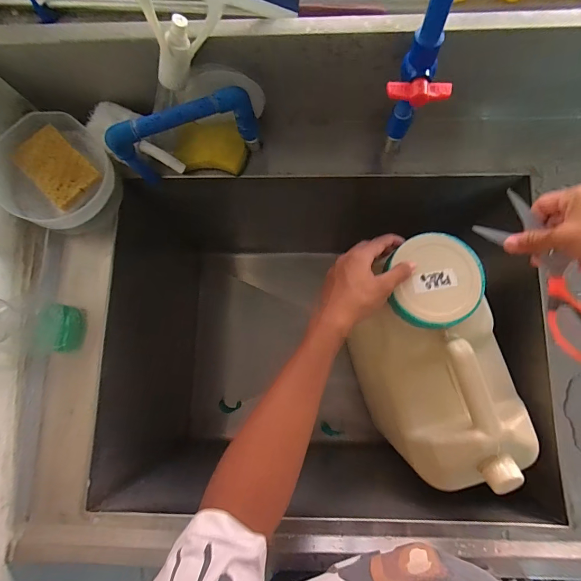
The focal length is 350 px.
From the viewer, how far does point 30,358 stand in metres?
0.468

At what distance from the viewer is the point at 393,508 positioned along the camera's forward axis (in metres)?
0.579

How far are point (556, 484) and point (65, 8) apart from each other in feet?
2.769

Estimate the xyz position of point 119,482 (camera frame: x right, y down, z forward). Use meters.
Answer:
(-0.251, 0.285, 0.520)

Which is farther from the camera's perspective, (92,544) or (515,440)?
(92,544)

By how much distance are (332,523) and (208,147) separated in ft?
1.735

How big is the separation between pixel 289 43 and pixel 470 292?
358mm

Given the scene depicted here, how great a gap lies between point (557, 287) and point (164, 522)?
0.547 meters

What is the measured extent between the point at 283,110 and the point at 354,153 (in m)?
0.140

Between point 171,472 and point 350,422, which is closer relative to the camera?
point 171,472

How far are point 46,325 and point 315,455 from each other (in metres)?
0.606

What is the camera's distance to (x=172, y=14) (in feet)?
1.182

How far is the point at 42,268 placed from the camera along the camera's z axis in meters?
0.509

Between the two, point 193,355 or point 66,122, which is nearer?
point 66,122

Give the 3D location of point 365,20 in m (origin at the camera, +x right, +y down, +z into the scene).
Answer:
(0.083, -0.296, 0.386)

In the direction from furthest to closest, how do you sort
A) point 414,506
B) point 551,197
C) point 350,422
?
1. point 350,422
2. point 414,506
3. point 551,197

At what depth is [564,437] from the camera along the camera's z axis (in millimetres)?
432

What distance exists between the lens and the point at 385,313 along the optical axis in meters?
0.470

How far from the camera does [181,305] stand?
816 millimetres

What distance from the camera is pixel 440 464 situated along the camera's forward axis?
0.424 meters

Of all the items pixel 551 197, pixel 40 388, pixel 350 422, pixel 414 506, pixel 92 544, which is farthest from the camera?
pixel 350 422

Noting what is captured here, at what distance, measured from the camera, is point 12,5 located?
0.439 metres

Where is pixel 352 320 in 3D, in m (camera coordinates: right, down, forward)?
(0.070, 0.034, 0.387)
